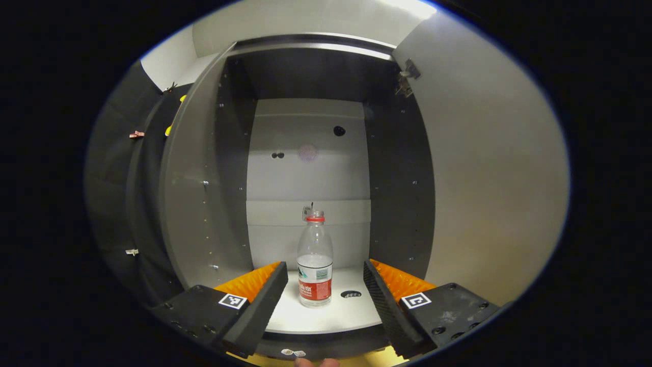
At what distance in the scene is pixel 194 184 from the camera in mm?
182

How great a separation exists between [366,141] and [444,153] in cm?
34.6

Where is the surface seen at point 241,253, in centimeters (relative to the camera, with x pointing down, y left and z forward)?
(19.3, 21.1, 34.2)

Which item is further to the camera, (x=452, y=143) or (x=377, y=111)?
(x=377, y=111)

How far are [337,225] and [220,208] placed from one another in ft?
1.034

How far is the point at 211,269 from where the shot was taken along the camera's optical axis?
0.187 metres

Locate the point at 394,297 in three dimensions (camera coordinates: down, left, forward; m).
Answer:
(0.079, -0.044, 0.072)

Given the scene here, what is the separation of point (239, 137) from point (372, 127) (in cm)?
37.4

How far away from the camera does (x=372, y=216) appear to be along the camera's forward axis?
1.505 feet

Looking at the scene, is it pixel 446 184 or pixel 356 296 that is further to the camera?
pixel 356 296

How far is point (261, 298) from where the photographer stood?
0.073 m

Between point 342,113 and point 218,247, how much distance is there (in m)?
0.546

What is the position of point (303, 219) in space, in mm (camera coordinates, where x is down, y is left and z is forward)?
(105, 58, 440)

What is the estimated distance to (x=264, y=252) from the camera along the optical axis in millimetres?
416

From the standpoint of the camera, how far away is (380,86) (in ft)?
1.146

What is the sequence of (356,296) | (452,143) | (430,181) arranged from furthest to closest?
(356,296) > (430,181) > (452,143)

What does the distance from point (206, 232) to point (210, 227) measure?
0.051 feet

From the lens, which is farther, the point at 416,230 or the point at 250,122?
the point at 250,122

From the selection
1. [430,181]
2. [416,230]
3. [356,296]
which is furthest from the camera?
[356,296]

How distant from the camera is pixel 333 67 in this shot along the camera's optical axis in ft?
0.939

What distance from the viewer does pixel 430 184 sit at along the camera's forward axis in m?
0.215

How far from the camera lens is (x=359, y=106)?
51.0 cm

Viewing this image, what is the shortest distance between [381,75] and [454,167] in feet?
1.057
